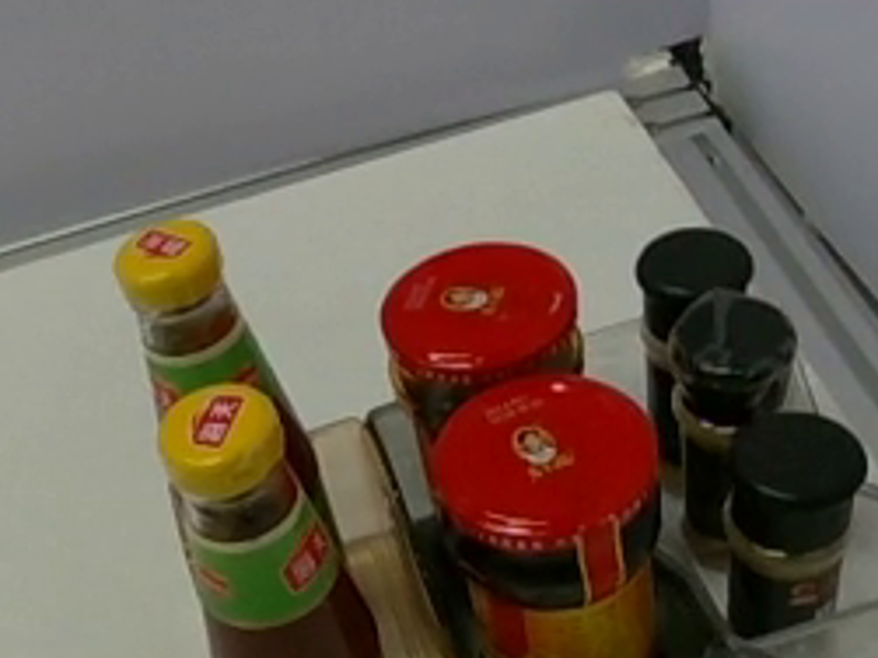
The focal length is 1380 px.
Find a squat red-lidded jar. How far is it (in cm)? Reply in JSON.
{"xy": [477, 320], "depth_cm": 44.6}
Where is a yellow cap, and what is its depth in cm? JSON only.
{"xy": [222, 435], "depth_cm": 35.8}
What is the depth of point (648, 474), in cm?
38.5
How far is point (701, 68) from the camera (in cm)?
79.7
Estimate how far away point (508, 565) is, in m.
0.40
